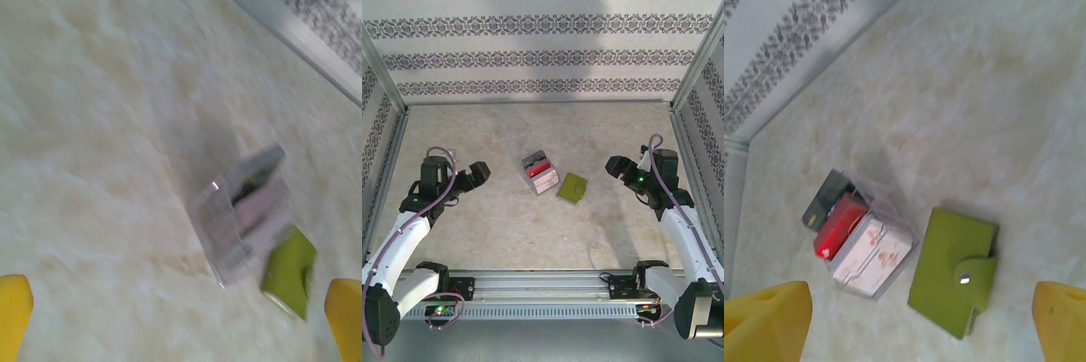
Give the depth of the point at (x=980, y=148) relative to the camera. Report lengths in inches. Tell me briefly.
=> Looks like 11.9 inches.
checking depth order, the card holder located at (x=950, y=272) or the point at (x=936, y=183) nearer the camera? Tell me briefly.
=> That's the card holder located at (x=950, y=272).
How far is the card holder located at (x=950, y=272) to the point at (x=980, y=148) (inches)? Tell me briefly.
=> ~5.0 inches
